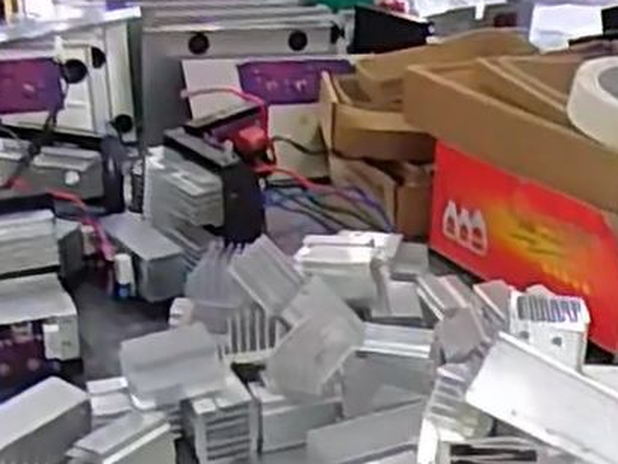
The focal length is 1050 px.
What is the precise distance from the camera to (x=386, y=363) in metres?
0.701

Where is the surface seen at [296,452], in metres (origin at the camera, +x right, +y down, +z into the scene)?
(-0.008, 0.143, 0.680)

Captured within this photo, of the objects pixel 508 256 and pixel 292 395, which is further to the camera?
pixel 508 256

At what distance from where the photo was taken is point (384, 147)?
3.257 feet

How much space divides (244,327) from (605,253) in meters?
0.269

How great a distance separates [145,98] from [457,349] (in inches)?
24.88

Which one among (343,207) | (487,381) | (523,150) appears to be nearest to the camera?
(487,381)

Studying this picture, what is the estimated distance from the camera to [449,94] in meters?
0.887

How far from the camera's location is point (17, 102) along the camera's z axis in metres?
1.050

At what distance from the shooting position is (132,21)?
118.0 cm

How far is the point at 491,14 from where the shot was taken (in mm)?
1174

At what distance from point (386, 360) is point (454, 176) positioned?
0.815 feet

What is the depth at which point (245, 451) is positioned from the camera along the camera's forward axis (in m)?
0.667

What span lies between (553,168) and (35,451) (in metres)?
0.446

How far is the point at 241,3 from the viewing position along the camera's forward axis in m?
1.335

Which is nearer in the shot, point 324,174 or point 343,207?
point 343,207

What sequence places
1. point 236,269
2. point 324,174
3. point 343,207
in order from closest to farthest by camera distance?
1. point 236,269
2. point 343,207
3. point 324,174

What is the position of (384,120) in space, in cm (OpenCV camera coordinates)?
(7.1, -10.5, 98.7)

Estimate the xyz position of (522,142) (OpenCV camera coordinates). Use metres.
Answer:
(0.169, -0.071, 0.834)

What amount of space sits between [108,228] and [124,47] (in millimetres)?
402

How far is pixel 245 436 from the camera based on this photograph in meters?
0.667

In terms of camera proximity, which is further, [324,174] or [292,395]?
[324,174]

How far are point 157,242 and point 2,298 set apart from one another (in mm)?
153
